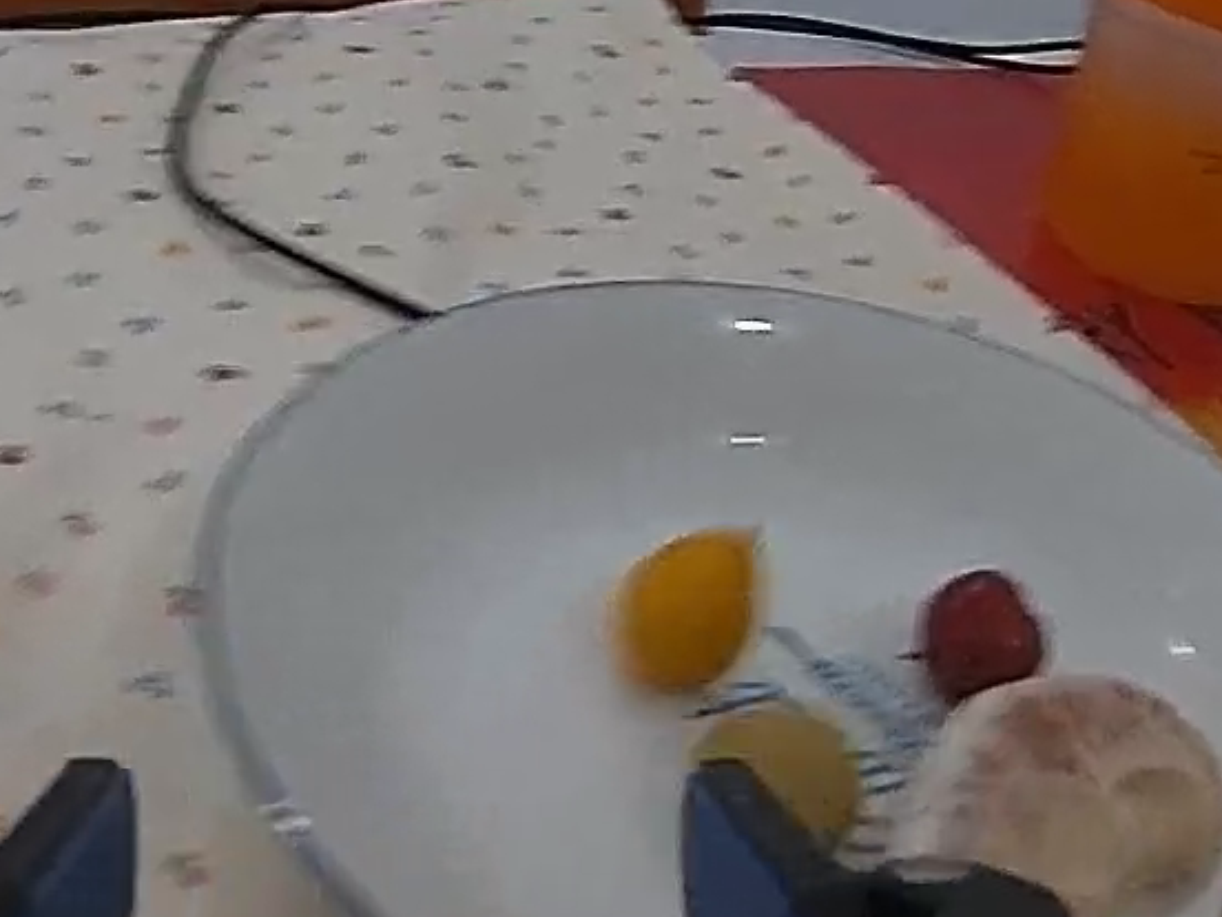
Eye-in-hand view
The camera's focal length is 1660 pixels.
In a horizontally flipped copy of this photo, which side of the red fruit located at (979, 627) would the small orange fruit located at (680, 605) be on: right or left?
right
If the red fruit located at (979, 627) is tapped gently on its right side as the camera sees it, so it shifts a bit, are the small orange fruit located at (680, 605) and the red fruit located at (979, 627) closer together or further apart afterwards?
closer together
